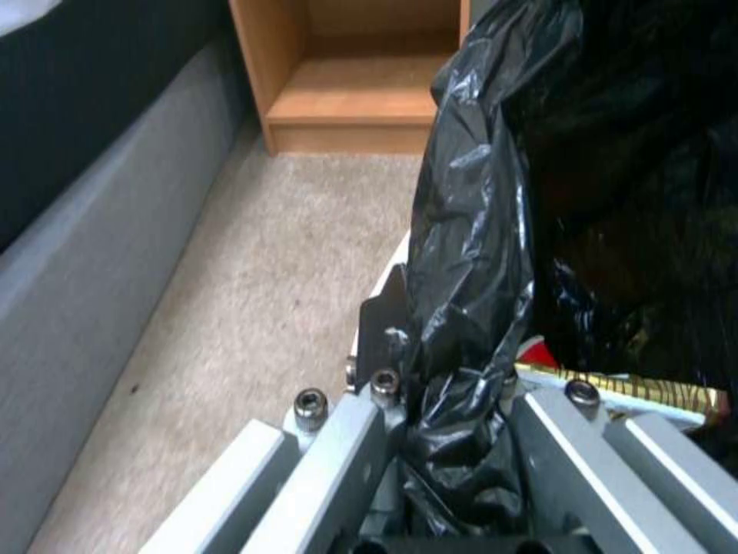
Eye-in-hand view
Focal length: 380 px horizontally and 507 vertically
What's the z-distance of the spot at x=177, y=152 from the camera?
That's 59.5 cm.
Checking: how far is the spot at x=13, y=140 from my camera right now?
It's 37.0 cm away.
Estimate depth: the spot at x=300, y=306.
Somewhere near 53.3 cm.
I'm wondering how far the spot at x=91, y=472 is from the spot at x=106, y=245.
I'd say 20.5 cm.
What's the depth to the spot at x=106, y=245?
46.3 cm, roughly.
From where this photo was taken, how far away is the spot at x=121, y=279?
That's 49.0 cm.
does the spot at x=91, y=472 exceed 30 cm in distance from the camera
(Y/N)
Y
Let me know the depth of the spot at x=273, y=377.
It's about 47.7 cm away.
